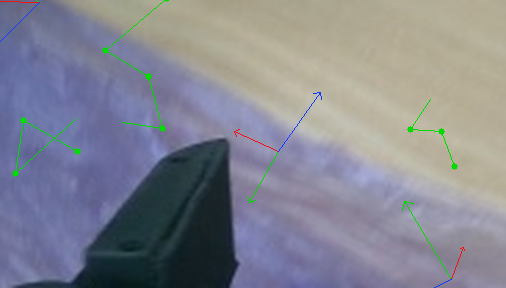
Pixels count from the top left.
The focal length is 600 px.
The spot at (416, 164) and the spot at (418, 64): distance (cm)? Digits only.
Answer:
4.5
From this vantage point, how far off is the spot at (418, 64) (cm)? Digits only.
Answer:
21.2
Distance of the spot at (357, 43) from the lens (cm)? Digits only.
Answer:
21.9
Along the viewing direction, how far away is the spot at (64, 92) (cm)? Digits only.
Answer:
20.8
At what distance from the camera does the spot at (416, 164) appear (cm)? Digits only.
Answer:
18.5
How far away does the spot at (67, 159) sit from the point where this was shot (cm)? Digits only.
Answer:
19.1
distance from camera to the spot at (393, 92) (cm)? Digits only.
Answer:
20.4
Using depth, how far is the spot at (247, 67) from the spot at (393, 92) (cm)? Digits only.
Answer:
5.2
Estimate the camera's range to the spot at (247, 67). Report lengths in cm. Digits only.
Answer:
21.3
